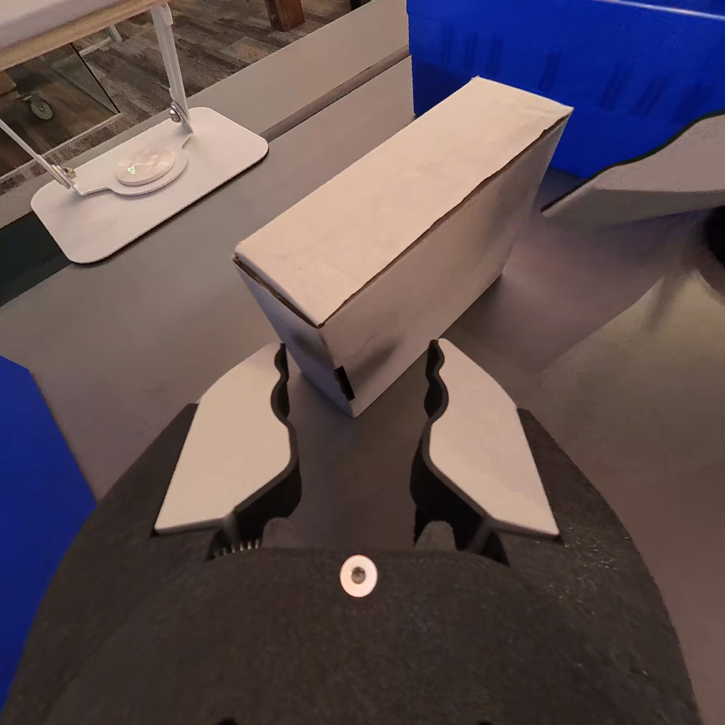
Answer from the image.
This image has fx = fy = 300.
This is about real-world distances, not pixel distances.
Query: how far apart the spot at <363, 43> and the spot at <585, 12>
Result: It's about 0.347 m.
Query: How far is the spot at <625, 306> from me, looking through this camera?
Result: 0.206 m, roughly.
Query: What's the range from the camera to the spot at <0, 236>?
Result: Its depth is about 0.308 m.
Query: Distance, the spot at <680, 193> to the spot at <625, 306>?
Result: My estimate is 0.140 m.
